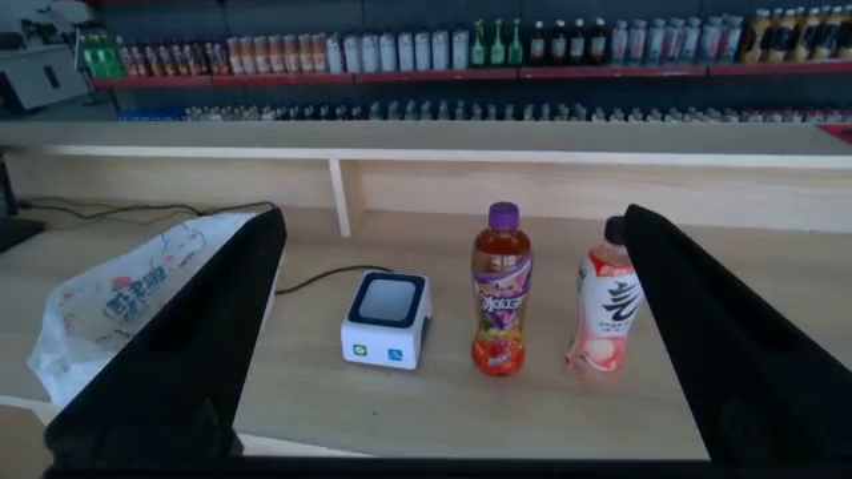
Estimate how far from the lens the bottle near x=501, y=261 is. In centimetres, please. Return JSON. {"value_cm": 38.6}
Is the breadth of the bottle near x=501, y=261 smaller than 3cm? Return JSON. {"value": false}
